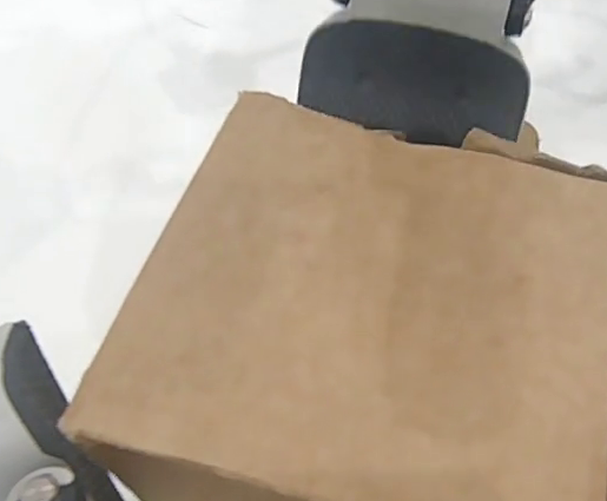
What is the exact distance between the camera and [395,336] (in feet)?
0.289

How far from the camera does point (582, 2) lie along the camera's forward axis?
30.1cm

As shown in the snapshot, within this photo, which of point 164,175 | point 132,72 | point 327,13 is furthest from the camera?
point 327,13

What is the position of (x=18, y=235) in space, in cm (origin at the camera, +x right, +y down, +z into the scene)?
(-9.9, -0.5, 20.7)

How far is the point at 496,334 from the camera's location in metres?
0.088

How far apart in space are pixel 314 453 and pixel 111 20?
263mm

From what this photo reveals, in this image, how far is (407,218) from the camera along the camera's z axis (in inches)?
4.05

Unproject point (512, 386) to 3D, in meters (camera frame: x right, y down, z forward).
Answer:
(0.032, 0.021, 0.082)

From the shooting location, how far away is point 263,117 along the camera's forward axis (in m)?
0.122

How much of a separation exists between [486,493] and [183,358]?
4.8 centimetres

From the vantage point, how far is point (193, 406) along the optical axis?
0.263 ft

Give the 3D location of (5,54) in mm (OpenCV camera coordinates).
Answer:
(-130, -85, 271)

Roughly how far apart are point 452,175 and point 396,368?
1.69 inches

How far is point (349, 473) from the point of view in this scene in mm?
75

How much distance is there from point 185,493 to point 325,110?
0.101 m

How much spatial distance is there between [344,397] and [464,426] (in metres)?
0.018

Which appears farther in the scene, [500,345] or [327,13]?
[327,13]

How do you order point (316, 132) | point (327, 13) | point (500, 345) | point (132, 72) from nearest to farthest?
1. point (500, 345)
2. point (316, 132)
3. point (132, 72)
4. point (327, 13)

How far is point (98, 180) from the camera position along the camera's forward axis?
8.74 inches

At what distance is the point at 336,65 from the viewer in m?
0.149

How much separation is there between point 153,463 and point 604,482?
0.066 metres

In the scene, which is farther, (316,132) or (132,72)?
(132,72)
